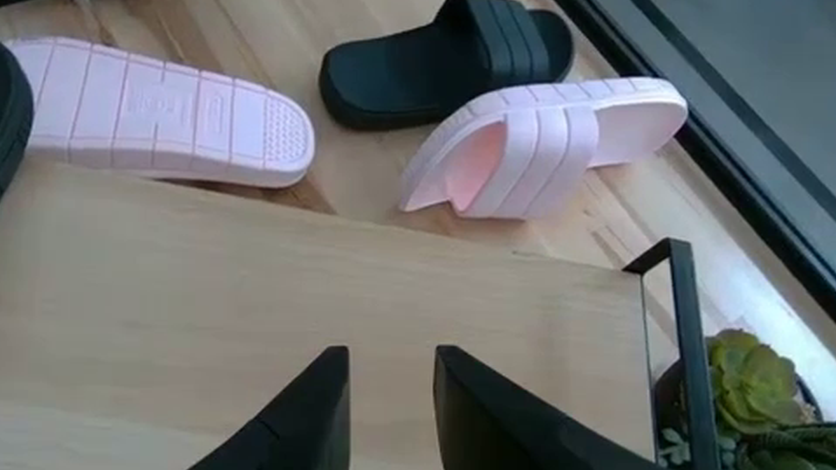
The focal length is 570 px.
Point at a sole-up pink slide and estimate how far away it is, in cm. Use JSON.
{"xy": [503, 158], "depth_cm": 38.1}
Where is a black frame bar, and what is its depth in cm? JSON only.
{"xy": [671, 250], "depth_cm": 24.5}
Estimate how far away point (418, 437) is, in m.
0.233
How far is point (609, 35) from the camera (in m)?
0.540
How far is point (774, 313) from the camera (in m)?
0.460
